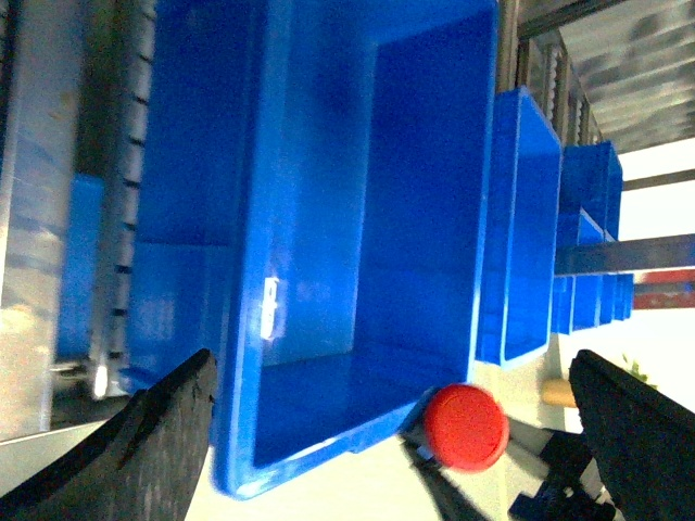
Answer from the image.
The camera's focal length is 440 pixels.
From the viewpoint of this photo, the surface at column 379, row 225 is 57 cm away.
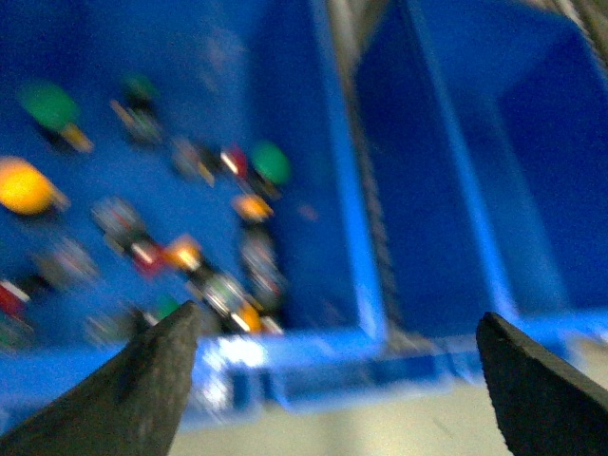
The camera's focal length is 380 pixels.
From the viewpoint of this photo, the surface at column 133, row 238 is 36 cm away.
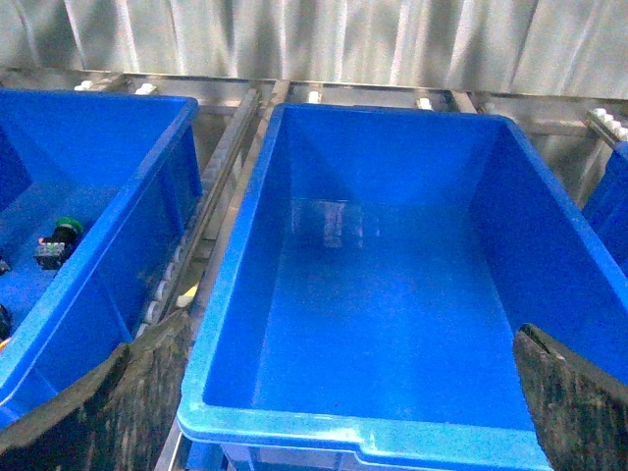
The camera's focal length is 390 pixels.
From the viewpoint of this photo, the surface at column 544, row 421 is 9 cm away.
